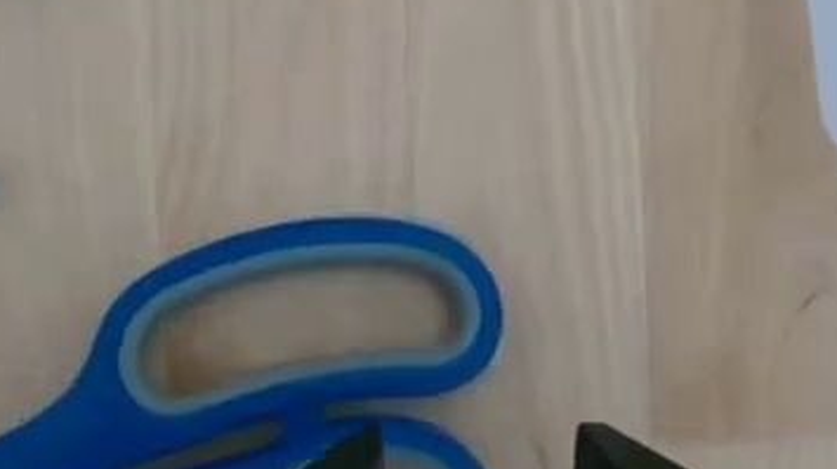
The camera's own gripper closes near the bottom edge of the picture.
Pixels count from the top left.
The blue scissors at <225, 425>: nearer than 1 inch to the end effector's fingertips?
no
